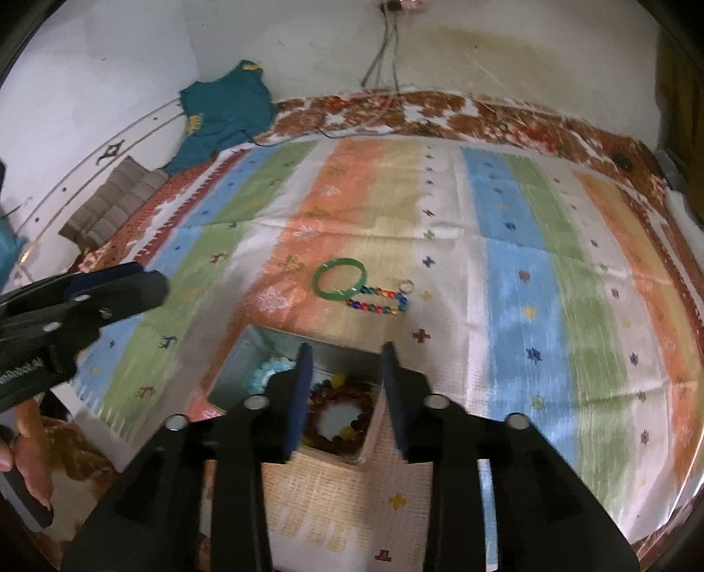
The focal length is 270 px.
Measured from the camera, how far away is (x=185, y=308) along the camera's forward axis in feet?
1.137

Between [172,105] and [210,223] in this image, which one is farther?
[172,105]

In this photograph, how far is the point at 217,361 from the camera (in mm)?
282

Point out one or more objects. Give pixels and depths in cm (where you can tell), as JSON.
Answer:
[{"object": "beaded bracelet", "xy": [379, 302]}, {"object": "striped bed cover", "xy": [519, 273], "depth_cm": 32.2}, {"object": "green bangle", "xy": [340, 278]}]

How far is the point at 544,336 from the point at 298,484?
0.311m

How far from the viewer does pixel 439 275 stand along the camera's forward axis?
13.30 inches

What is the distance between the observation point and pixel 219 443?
0.184ft

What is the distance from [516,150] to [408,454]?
80.6cm

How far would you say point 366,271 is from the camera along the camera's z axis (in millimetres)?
359

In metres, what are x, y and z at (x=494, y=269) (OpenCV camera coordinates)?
(0.194, -0.024, 0.330)

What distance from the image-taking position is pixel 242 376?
0.783ft

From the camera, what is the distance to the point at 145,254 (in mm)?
459

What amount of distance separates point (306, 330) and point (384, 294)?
105mm

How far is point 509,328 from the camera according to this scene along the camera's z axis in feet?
0.912

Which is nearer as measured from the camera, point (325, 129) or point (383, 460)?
point (383, 460)

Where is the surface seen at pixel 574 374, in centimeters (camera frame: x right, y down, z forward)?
(26.1, 10.1, 22.4)

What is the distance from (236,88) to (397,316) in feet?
3.784

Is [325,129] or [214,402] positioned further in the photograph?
[325,129]
